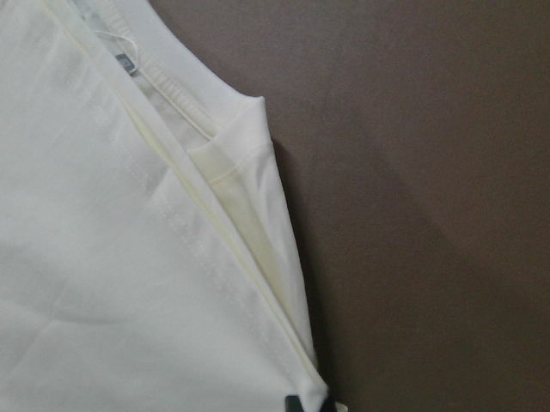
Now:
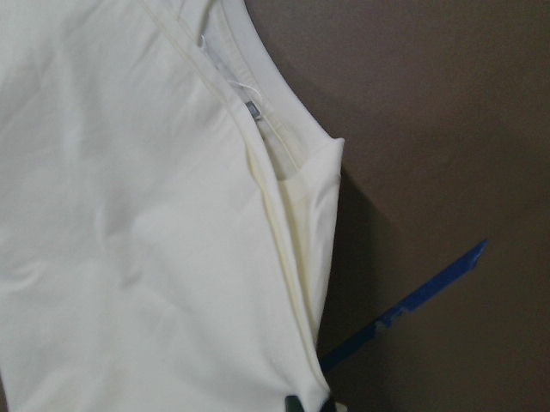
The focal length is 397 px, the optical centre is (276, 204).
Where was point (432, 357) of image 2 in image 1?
out of view
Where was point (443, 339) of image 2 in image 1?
out of view
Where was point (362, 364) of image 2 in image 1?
out of view
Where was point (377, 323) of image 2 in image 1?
out of view
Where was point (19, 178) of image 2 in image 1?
out of view
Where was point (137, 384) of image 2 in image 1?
out of view
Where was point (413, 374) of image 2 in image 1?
out of view
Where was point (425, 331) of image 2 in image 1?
out of view
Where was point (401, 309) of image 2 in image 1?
out of view
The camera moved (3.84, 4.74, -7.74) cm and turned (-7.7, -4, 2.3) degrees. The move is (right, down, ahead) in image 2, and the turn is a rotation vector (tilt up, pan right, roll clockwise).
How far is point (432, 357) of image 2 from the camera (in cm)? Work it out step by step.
Match in image 1: out of view, so can't triangulate
Depth by eye ≈ 26.7 cm
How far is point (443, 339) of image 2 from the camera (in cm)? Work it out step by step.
Match in image 1: out of view, so can't triangulate
Depth by eye ≈ 26.4 cm
